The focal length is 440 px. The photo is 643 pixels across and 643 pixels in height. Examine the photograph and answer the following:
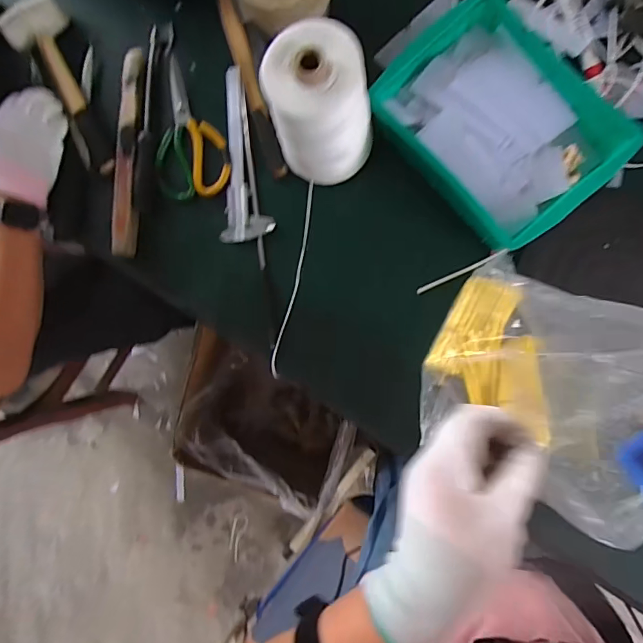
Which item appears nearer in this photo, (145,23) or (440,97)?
(440,97)

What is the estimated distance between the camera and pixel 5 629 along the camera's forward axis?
4.422ft

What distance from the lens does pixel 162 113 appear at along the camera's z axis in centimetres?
58.2

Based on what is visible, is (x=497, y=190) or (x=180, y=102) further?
(x=180, y=102)

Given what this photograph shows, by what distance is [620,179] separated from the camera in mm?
514

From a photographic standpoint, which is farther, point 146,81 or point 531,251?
point 146,81

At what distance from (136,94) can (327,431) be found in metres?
0.826

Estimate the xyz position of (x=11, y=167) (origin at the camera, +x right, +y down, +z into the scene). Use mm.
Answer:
(-405, -201, 576)

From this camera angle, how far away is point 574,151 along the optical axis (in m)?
0.468

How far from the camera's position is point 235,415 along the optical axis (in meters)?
1.154

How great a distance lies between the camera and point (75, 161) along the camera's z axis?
23.09 inches

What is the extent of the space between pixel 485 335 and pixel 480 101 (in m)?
0.258

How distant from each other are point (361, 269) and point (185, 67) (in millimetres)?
358

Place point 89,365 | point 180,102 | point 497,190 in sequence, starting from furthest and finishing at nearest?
point 89,365 > point 180,102 > point 497,190

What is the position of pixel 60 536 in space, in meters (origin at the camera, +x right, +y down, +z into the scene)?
(-0.817, 0.672, 1.391)

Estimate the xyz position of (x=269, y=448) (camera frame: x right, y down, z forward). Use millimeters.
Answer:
(-136, 333, 1158)

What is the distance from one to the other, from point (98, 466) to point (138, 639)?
0.523m

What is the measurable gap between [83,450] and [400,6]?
1413 millimetres

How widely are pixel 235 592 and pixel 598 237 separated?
4.424ft

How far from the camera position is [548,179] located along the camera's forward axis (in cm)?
47.7

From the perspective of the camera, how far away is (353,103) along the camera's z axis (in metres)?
0.432

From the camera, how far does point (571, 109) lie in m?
0.474

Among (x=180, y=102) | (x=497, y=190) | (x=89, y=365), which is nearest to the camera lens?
(x=497, y=190)
